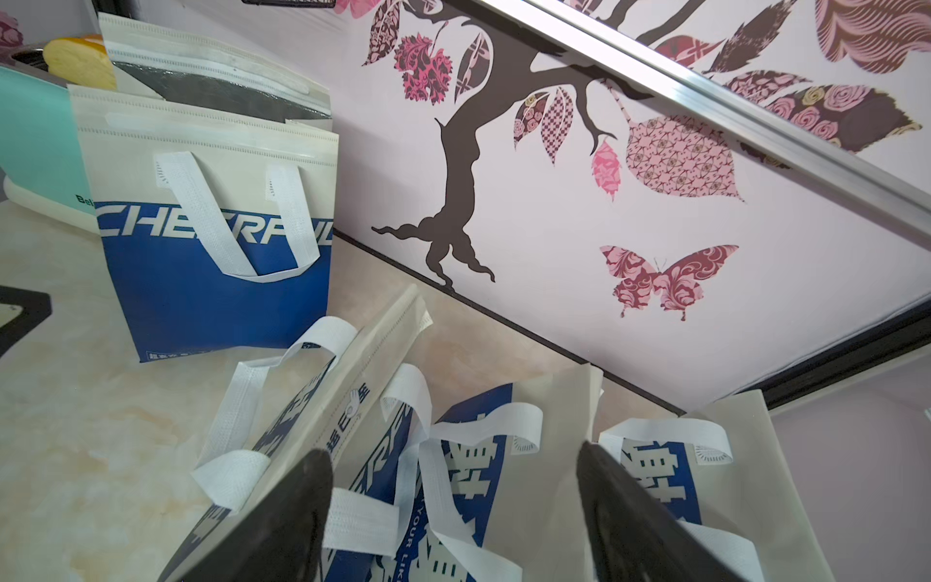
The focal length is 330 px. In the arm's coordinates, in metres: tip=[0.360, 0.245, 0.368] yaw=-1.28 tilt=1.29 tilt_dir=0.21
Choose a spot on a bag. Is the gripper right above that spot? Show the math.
Bag: pixel (215, 188)
Going straight down, the gripper lands: below the picture
Offset right in the picture ≈ -0.189 m
Offset up in the picture ≈ 0.218 m
Picture right, in the arm's axes = (cos(yaw), sin(yaw)) = (cos(-1.28), sin(-1.28)) = (0.287, -0.958)
Picture up, in the arm's axes = (-sin(yaw), cos(yaw)) = (0.958, 0.287)
Move = offset right · picture right + offset up · picture up = -0.189 · (0.287, -0.958) + 0.218 · (0.958, 0.287) = (0.155, 0.244) m
Goal = tip + move = (0.360, 0.245) + (0.155, 0.244) = (0.515, 0.489) m
Length of the move = √(0.155² + 0.244²) = 0.289 m
Lined up (within 0.02 m)? 0.289 ≥ 0.02, so no
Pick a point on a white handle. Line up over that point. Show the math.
White handle: pixel (179, 176)
Going straight down, the gripper lands: below the picture
Offset right in the picture ≈ -0.210 m
Offset up in the picture ≈ 0.211 m
Picture right, in the arm's axes = (cos(yaw), sin(yaw)) = (cos(-1.28), sin(-1.28)) = (0.287, -0.958)
Picture up, in the arm's axes = (-sin(yaw), cos(yaw)) = (0.958, 0.287)
Move = offset right · picture right + offset up · picture up = -0.210 · (0.287, -0.958) + 0.211 · (0.958, 0.287) = (0.142, 0.262) m
Goal = tip + move = (0.360, 0.245) + (0.142, 0.262) = (0.502, 0.507) m
Length of the move = √(0.142² + 0.262²) = 0.298 m
Already lined up (within 0.02 m)? 0.298 ≥ 0.02, so no
